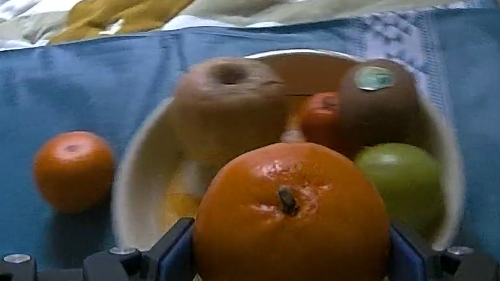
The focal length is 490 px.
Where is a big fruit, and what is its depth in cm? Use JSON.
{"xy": [289, 225], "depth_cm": 11.0}
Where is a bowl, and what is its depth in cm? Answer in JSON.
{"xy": [152, 160], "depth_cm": 31.4}
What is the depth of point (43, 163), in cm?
29.7
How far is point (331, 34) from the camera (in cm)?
41.3
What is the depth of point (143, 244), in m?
0.267
